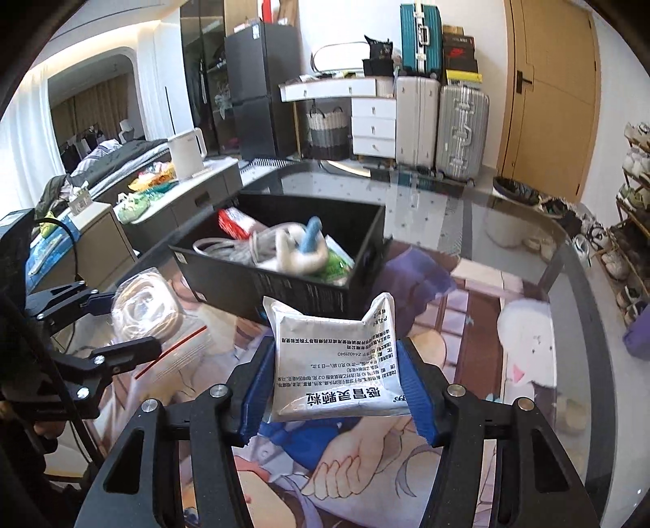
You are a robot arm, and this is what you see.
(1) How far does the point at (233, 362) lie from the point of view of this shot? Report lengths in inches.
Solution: 7.5 in
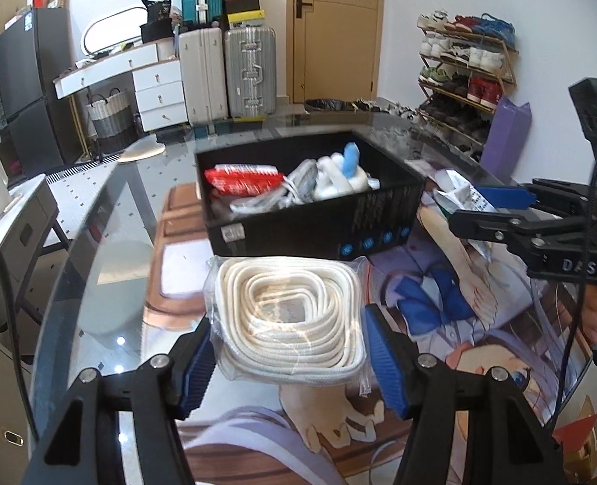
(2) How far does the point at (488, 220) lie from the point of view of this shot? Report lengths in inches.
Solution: 5.2 in
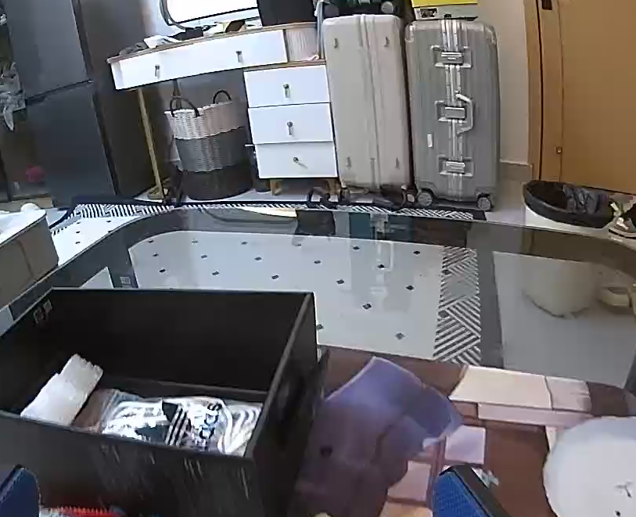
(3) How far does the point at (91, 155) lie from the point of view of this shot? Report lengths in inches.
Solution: 85.2 in
